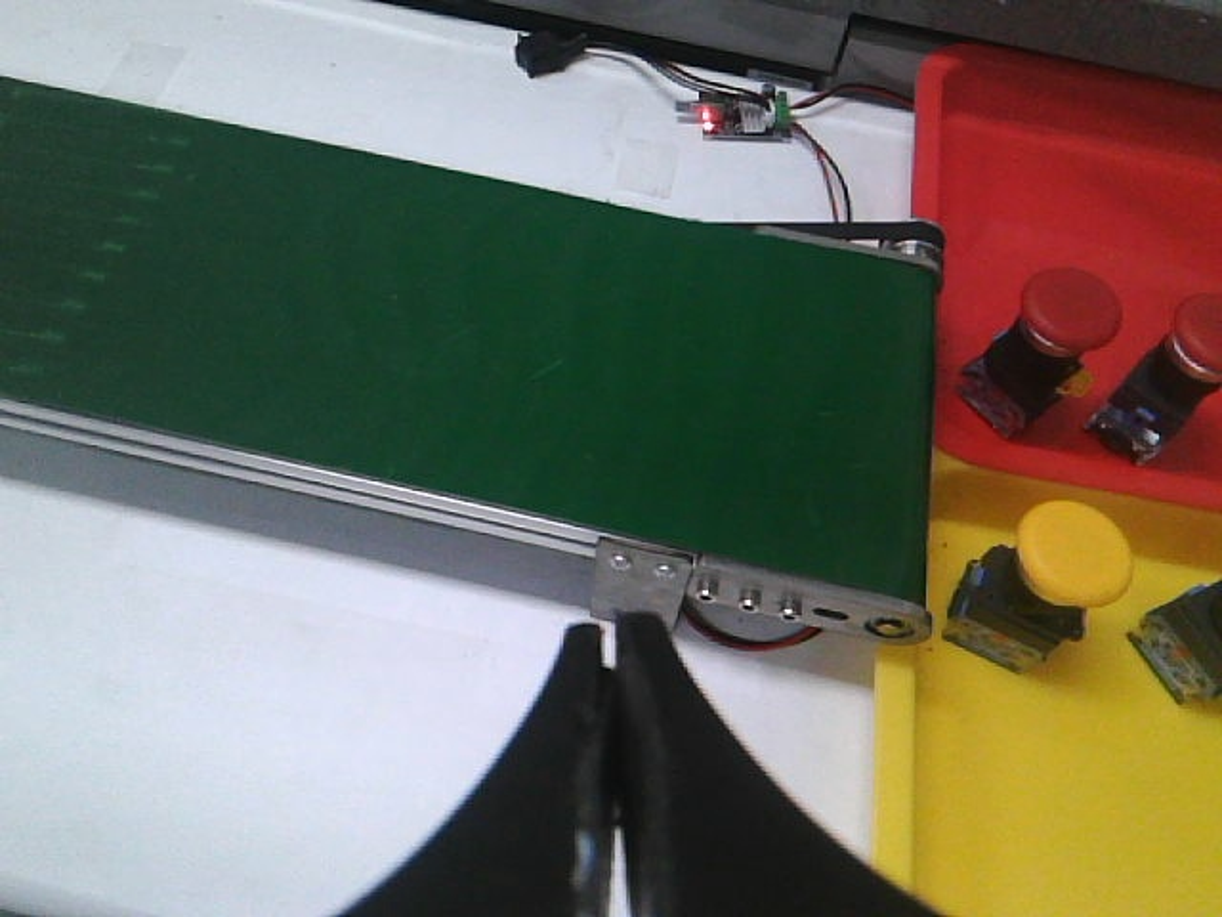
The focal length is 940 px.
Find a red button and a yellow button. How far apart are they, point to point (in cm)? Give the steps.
Red button: pixel (1072, 310), depth ≈ 36.1 cm
Yellow button: pixel (1075, 558), depth ≈ 31.0 cm
Gap in the image plane ≈ 9.1 cm
Depth gap = 36.1 − 31.0 = 5.1 cm
Straight-line distance = √(gap in the image plane² + depth gap²) = √(9.1² + 5.1²) = 10.4 cm
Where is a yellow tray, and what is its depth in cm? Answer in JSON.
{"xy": [1054, 791], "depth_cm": 34.5}
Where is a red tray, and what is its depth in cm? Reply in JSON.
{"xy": [1054, 163], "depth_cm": 51.2}
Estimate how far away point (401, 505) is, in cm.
32.3
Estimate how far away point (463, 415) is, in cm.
33.3
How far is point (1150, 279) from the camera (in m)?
0.473
